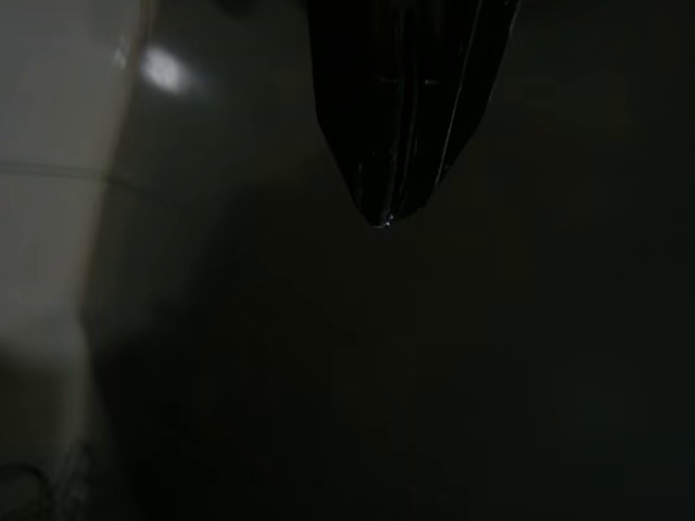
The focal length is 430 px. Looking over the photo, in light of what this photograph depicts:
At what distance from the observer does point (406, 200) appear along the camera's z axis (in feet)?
0.295

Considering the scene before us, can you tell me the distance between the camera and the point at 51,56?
0.855 metres

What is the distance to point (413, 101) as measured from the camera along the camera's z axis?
0.071 meters

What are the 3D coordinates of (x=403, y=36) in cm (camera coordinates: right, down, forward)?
(0.8, -3.5, 6.4)

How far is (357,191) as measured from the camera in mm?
89

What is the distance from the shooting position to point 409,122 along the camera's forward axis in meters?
0.074

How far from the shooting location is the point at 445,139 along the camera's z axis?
0.256 feet

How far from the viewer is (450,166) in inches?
3.36

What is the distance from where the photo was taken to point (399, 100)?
0.234 ft

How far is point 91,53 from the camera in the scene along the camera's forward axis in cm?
87.3
